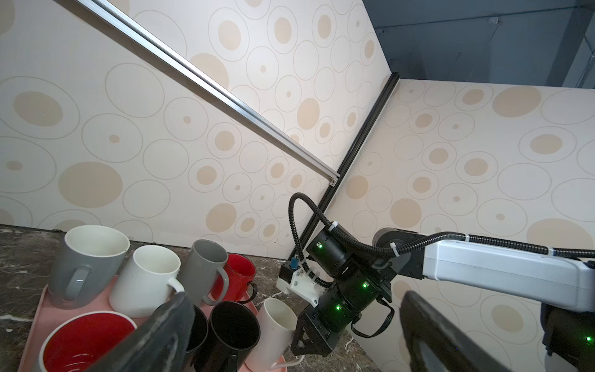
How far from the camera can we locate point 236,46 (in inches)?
21.06

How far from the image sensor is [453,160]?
0.713m

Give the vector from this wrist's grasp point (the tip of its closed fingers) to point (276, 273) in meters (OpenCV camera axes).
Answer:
(-0.067, 0.258, 0.688)

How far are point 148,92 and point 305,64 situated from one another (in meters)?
0.447

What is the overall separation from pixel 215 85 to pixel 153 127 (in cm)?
17.8

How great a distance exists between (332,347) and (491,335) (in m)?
0.535

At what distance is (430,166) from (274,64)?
629mm

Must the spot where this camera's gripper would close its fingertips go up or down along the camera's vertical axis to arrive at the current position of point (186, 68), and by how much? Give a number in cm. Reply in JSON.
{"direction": "up", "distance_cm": 29.8}

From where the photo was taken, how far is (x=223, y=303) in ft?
1.187

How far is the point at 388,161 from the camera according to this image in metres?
0.861

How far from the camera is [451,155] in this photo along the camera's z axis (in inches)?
28.41

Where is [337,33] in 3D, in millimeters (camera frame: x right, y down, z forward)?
(140, -477, 694)

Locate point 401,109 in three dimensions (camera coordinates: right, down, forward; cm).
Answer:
(45.5, -30.7, 89.0)

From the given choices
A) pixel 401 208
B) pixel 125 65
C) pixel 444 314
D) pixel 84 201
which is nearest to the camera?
pixel 125 65

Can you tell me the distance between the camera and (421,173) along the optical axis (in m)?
0.766

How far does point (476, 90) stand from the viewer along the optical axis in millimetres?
728

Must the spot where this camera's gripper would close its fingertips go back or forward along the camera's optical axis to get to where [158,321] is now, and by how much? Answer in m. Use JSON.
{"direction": "back", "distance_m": 0.019}

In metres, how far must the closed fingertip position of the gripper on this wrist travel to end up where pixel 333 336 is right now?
0.292

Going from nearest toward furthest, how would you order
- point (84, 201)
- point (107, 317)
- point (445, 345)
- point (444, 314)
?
point (445, 345) → point (107, 317) → point (84, 201) → point (444, 314)

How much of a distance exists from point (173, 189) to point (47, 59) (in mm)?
323

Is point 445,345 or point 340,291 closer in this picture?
point 445,345

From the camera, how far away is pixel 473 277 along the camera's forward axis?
10.76 inches

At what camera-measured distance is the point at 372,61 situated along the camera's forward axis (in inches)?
33.26

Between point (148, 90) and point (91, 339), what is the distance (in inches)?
17.36

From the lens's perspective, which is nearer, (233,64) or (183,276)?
(183,276)

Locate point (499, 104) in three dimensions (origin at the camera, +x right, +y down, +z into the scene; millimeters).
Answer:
(665, -246, 675)

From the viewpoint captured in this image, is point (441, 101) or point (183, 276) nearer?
point (183, 276)
